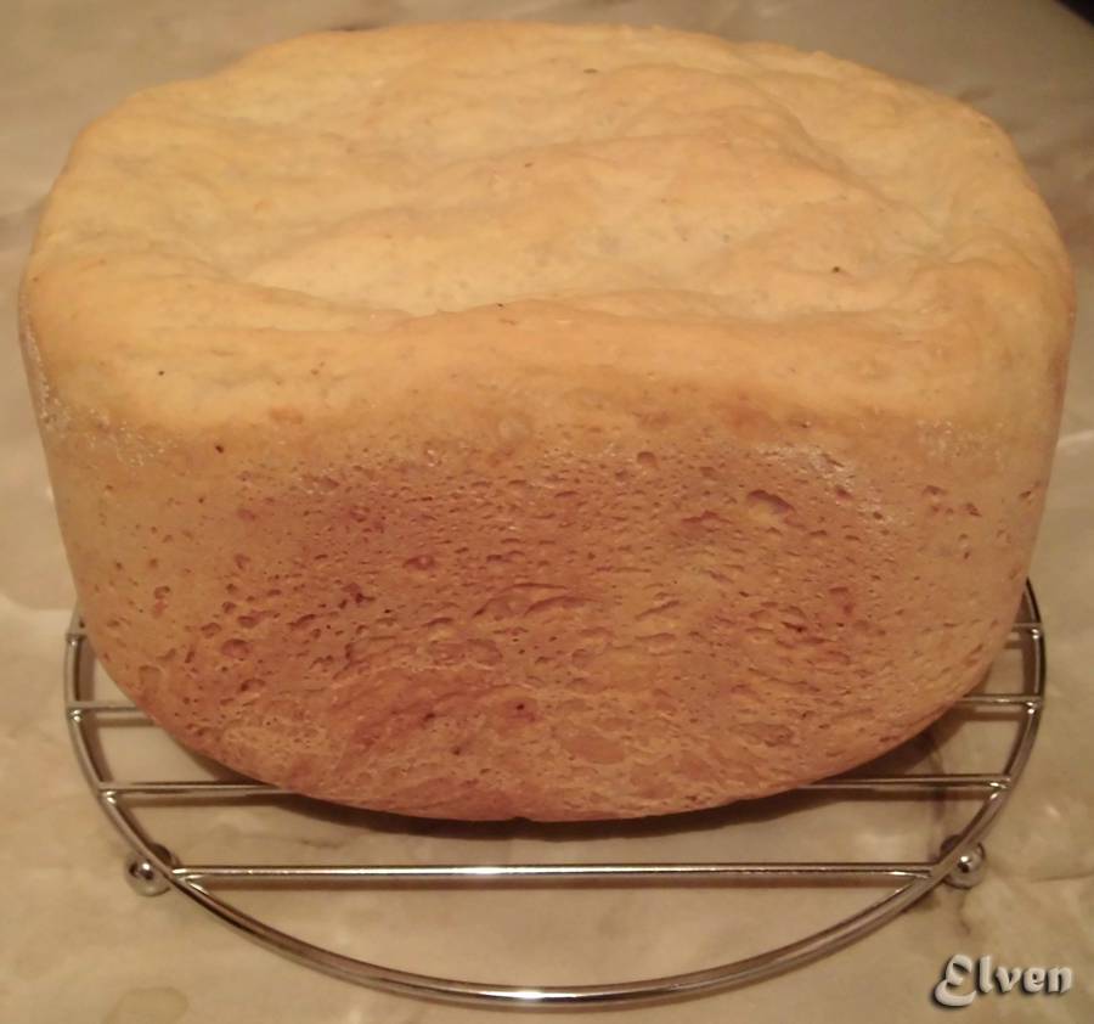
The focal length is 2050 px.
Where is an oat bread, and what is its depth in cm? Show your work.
Location: (547, 410)
Endpoints: (37, 403), (1058, 417)
Apparent size = √((1058 − 37)² + (417 − 403)²) = 1021 px
Actual size ≈ 18.0 cm
Distance = focal length × actual size ÷ apparent size = 2050 × 18.0 ÷ 1021 = 36.1 cm
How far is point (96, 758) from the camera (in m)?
0.408
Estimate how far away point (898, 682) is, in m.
0.366
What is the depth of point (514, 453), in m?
0.342
